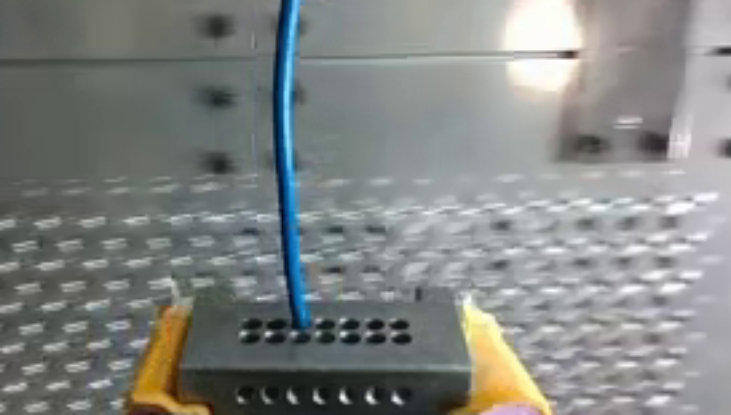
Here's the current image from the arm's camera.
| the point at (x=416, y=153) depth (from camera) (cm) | 37 |
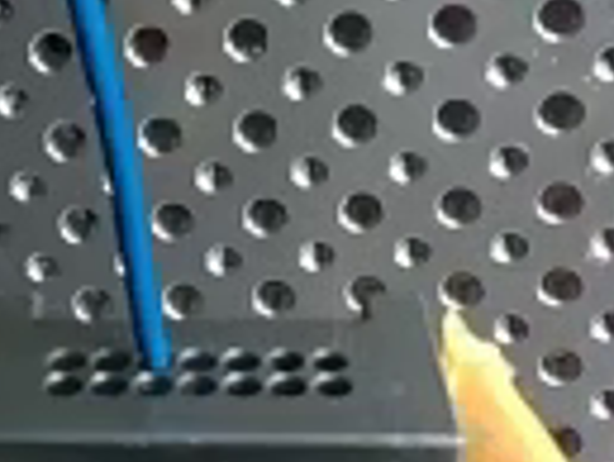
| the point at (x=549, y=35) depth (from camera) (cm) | 28 |
